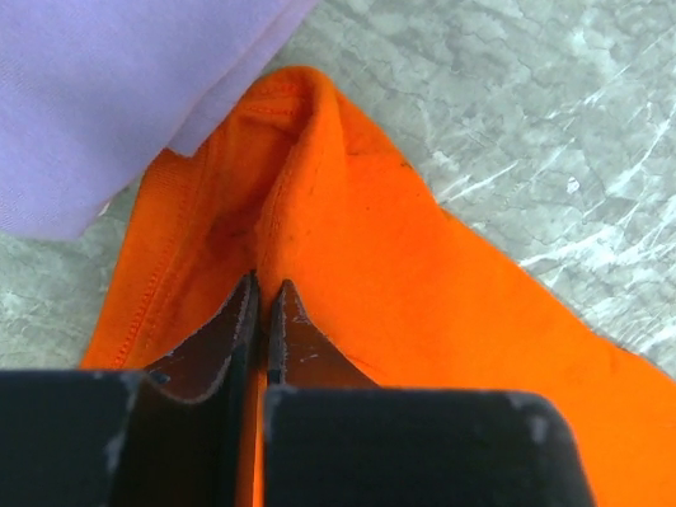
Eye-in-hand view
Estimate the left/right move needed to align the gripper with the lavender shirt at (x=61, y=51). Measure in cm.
Approximately 4.2 cm to the left.
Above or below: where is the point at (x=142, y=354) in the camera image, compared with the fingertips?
The point at (x=142, y=354) appears below the fingertips in the camera image.
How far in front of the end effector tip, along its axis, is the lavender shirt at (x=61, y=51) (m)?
0.013 m or so.
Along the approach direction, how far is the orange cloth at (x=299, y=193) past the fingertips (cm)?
Something like 2.8 cm.
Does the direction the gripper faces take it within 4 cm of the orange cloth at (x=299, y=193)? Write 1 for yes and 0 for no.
1
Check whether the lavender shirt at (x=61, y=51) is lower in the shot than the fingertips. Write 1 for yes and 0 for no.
0.
